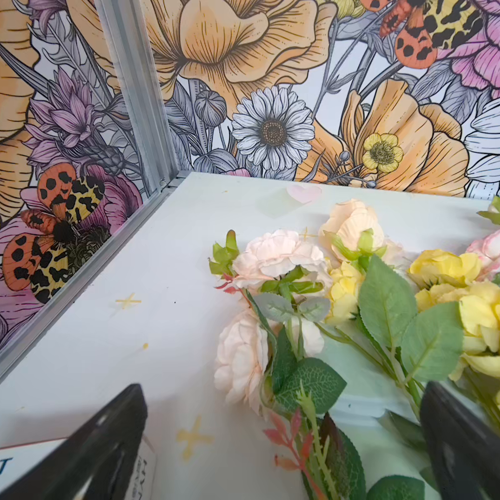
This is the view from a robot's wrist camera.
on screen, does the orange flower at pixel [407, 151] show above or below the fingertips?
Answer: above
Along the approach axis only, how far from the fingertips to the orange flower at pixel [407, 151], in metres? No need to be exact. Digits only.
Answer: 0.35
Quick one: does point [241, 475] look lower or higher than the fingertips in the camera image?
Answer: lower
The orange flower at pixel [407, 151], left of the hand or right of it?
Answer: right
